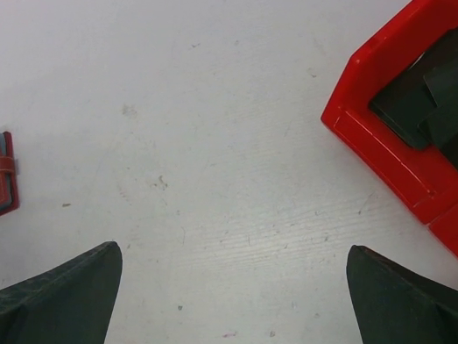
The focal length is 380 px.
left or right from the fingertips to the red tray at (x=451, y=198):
right
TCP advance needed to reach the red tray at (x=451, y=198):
84 mm
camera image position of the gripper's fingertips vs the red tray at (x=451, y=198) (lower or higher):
lower
